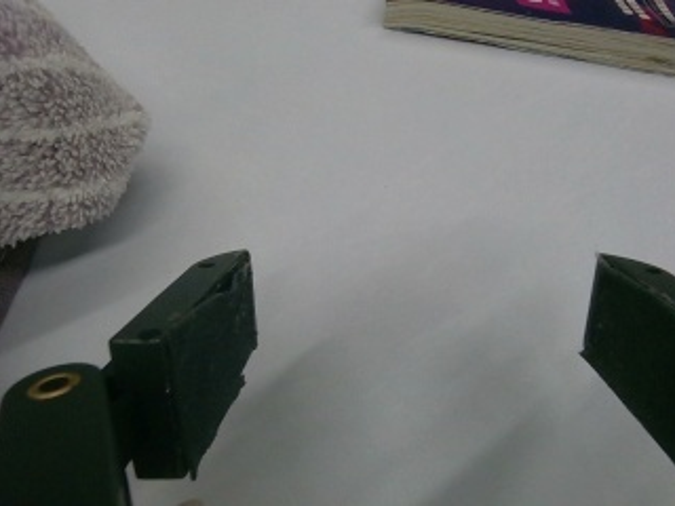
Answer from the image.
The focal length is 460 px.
Relative to the camera, point (298, 135) sits at a depth of 16.4 cm.
Relative to the camera, point (83, 228) sits at a depth of 14.0 cm.
Relative to the camera, point (176, 104) sits at a depth of 17.4 cm.
Relative to the camera, point (395, 431) sits at a depth of 10.4 cm.
Relative to the camera, point (589, 184) sits at a depth of 15.0 cm.
Relative to the camera, point (473, 135) sits at a depth of 16.4 cm.
